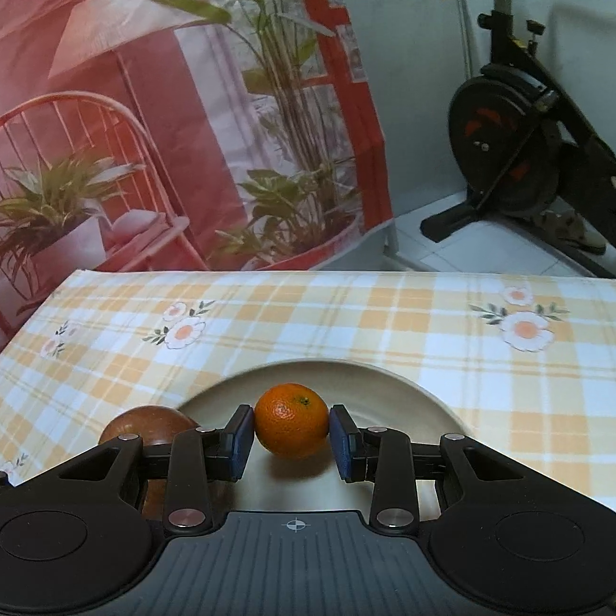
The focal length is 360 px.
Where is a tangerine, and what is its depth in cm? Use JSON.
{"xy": [292, 419], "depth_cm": 13.1}
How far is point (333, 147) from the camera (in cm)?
69.3
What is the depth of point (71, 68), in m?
0.36
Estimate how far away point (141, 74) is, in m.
0.43
